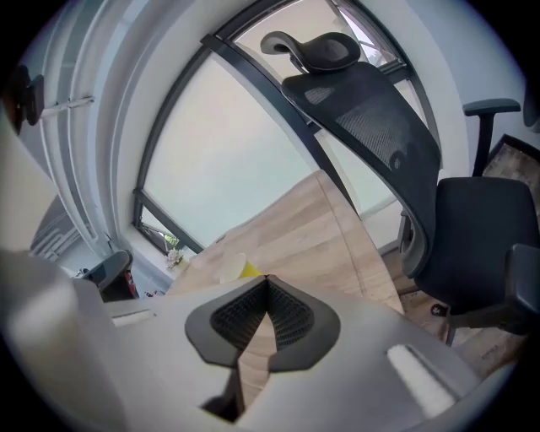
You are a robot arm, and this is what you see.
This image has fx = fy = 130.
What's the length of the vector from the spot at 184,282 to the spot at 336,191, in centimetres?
94.9
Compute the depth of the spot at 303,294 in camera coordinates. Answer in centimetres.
7.0
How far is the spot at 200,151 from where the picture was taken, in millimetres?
856
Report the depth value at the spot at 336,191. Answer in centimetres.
30.7
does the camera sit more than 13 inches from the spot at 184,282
yes
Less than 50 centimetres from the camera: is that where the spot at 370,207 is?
no
